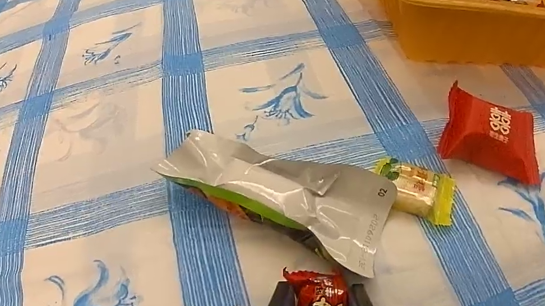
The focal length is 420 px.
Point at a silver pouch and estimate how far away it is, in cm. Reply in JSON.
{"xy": [277, 195], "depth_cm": 18.5}
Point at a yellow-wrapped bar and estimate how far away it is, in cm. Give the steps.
Position in the image: (418, 190)
Edges: (407, 213), (421, 167)
Size in pixels = sqrt((421 - 407)**2 + (213 - 167)**2) = 48 px
Actual size ~ 2.5 cm
Depth = focal length * actual size / size in pixels = 420 * 2.5 / 48 = 21.9 cm
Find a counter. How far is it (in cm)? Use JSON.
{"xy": [52, 128], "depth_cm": 23.6}
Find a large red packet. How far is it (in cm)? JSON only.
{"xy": [491, 139], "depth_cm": 20.9}
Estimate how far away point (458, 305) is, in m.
0.18
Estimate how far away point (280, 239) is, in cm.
19.6
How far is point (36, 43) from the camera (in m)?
0.30
